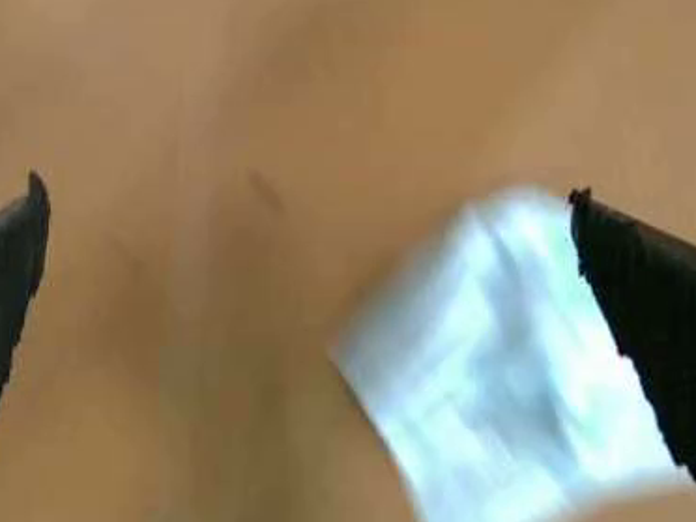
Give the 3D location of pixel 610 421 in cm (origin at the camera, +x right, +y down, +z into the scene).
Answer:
(11.2, 5.2, 28.9)

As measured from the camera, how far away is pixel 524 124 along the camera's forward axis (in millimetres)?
333

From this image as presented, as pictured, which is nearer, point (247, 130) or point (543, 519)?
point (543, 519)

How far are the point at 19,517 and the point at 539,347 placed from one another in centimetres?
25.1

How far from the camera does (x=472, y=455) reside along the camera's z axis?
0.934ft

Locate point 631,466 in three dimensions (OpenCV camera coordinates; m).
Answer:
(0.118, 0.065, 0.287)

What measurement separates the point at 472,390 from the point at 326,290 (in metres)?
0.076

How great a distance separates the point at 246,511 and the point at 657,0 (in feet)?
0.971

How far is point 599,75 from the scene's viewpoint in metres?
0.340

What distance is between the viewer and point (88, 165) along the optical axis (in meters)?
0.326

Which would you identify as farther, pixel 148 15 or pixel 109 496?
pixel 148 15

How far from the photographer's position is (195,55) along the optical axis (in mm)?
345

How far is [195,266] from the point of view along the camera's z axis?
0.311 m

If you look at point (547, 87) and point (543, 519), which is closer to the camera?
point (543, 519)

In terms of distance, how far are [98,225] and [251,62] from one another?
0.367ft

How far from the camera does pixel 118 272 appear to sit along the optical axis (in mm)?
310

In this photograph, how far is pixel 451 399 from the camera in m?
0.289

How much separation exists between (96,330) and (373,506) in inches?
5.98

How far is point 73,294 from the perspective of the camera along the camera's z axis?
30.6 centimetres

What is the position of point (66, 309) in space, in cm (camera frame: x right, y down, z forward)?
(-14.9, 2.0, 30.4)

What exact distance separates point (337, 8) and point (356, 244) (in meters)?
0.112
